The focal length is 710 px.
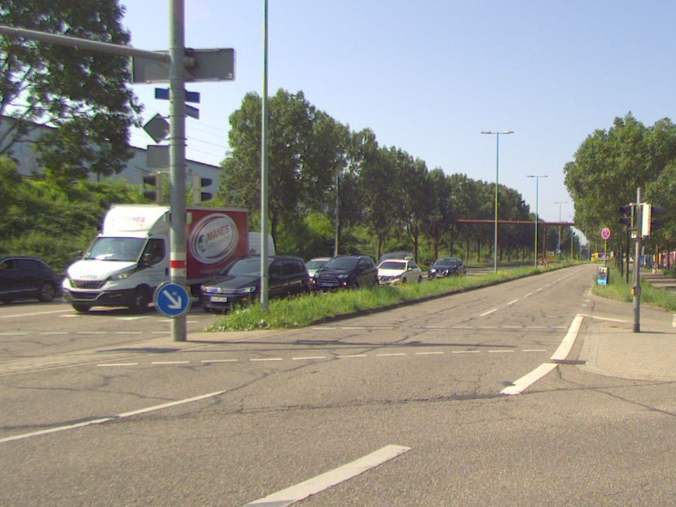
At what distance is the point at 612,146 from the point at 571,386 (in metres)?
26.4

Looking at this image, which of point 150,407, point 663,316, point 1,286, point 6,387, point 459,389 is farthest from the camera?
point 1,286

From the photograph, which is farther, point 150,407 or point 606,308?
point 606,308

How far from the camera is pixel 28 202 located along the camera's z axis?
1676 inches

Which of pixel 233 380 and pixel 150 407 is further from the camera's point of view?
pixel 233 380

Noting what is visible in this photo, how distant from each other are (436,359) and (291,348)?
2913 mm

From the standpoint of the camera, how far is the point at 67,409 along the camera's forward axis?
309 inches

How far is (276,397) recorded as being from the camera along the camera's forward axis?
829 centimetres

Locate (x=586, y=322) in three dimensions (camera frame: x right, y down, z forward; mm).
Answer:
(6828, 1824, 18694)

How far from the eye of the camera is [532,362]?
1083 cm

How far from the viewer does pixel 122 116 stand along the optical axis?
30.2 meters

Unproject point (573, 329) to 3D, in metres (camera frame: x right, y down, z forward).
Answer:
(5.77, 1.79, 16.79)

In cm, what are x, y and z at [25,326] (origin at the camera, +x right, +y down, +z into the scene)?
(-652, 152, 1642)

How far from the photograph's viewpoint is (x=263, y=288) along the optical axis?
1762 cm

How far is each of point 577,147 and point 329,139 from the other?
2090 centimetres

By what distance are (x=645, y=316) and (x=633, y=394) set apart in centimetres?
1424

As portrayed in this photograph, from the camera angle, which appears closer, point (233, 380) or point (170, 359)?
point (233, 380)

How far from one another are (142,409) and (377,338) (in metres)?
7.33

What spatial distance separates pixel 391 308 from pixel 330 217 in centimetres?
3917

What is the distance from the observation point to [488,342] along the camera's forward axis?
13.7m

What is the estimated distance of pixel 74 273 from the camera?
2022cm

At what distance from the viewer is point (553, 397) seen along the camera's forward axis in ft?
26.2

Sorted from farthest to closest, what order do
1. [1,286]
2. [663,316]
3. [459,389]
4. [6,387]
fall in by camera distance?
[1,286], [663,316], [6,387], [459,389]
